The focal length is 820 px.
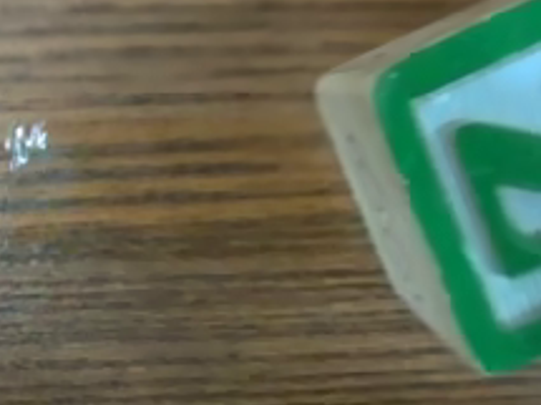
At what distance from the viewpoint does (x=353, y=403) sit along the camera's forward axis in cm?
10.6

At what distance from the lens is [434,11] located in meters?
0.100

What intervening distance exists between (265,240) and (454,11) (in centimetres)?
3.6

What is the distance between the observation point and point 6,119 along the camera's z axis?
0.098 m

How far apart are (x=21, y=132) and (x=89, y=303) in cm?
2.3

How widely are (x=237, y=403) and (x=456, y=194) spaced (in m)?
0.047

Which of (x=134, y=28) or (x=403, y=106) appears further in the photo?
(x=134, y=28)

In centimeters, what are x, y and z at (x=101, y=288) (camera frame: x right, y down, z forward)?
(-2.1, 1.1, 10.1)

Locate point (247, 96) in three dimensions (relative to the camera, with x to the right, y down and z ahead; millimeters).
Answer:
(-3, -13, 100)

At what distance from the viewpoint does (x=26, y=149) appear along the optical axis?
98 millimetres

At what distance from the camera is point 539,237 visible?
7.3 centimetres

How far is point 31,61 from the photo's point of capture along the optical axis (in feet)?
0.319

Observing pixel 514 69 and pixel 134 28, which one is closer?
pixel 514 69

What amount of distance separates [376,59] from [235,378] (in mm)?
45

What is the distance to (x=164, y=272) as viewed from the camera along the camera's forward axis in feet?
0.333

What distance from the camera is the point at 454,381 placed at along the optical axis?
10.7 cm

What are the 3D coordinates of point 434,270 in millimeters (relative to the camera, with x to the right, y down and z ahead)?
(15, 6, 74)

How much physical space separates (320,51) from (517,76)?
34 mm

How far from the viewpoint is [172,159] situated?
0.100 m
